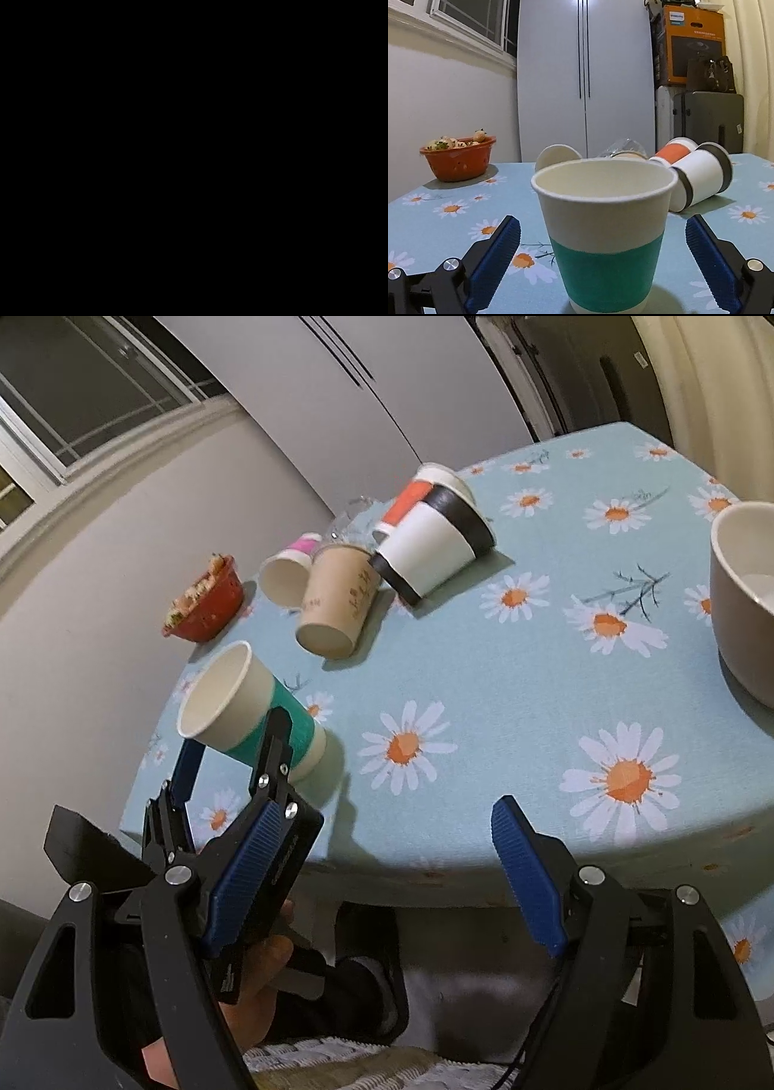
Query: Need depth of the green paper cup @ (606, 242) from the camera. Use a full sentence.
Result: From the look of it, the green paper cup @ (606, 242) is 91 mm from the camera.
Query: Need depth of the point at (611, 86) from the camera. Use a full sentence.
Result: The camera is separated from the point at (611, 86) by 1566 mm.
Query: Which of the table @ (770, 231) and the point at (755, 88) is the camera farther from? Use a full sentence.
Result: Of the pair the table @ (770, 231) and the point at (755, 88), the one farther out is the point at (755, 88).
Query: What is the depth separation between the point at (495, 281) and the point at (558, 40), the farther of the two? Use a full sentence.
Result: Subtracting the depth of the point at (495, 281) from that of the point at (558, 40) gives 1444 mm.
